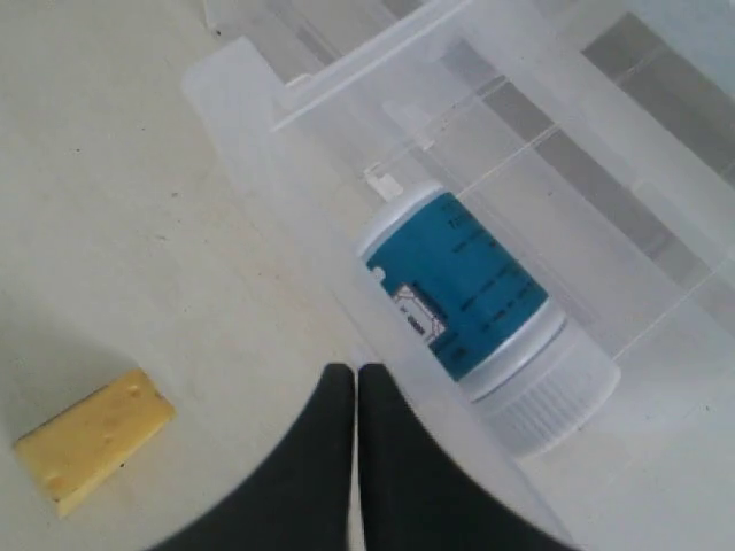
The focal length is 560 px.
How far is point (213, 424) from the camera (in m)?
0.308
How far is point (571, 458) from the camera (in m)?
0.322
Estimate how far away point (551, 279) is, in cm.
35.4
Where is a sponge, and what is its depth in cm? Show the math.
Position in the image: (86, 436)
Endpoints: (37, 481), (158, 392)
Span in pixels = sqrt((158 - 37)^2 + (481 - 392)^2) = 150 px
Real span: about 6.9 cm
Depth = focal length * real span / span in pixels = 560 * 6.9 / 150 = 25.8 cm
